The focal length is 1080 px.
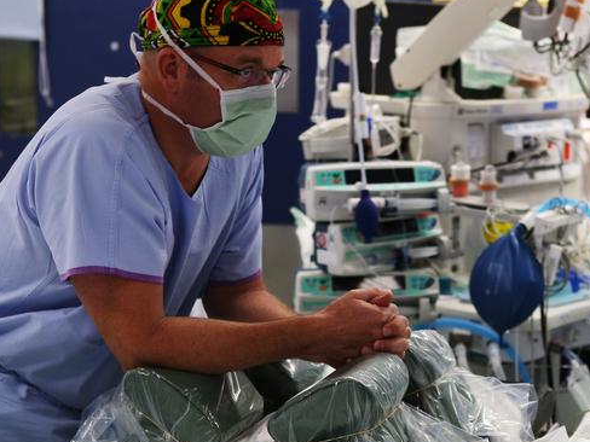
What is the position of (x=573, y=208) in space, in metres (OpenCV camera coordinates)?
(0.70, -0.03, 2.72)

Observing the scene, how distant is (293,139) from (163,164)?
2.57 meters

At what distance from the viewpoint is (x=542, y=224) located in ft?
8.46

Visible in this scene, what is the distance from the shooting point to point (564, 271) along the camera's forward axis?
2871mm

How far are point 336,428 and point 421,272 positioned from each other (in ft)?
4.85

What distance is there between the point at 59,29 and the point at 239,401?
3084 millimetres

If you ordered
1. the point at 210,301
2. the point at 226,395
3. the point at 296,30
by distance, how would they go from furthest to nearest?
the point at 296,30, the point at 210,301, the point at 226,395

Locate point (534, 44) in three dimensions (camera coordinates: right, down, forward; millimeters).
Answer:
(679, -501, 3052)

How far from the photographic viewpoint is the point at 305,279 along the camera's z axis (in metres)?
2.93

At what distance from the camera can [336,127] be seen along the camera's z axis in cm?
308

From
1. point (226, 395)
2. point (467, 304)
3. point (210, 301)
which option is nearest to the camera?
point (226, 395)

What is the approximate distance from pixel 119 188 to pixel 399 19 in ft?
6.12

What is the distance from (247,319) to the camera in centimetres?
207

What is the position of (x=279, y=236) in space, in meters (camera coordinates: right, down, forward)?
(-0.06, 0.06, 4.45)

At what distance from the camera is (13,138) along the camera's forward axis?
14.9 ft

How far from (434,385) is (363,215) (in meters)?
1.06

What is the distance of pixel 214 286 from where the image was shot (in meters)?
2.12

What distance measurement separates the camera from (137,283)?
1.66 m

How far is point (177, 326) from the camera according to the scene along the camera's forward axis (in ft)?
5.41

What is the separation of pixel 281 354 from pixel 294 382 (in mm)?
208

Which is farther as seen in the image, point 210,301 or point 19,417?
point 210,301

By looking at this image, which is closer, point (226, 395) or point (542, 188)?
point (226, 395)

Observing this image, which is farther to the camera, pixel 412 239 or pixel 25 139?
pixel 25 139
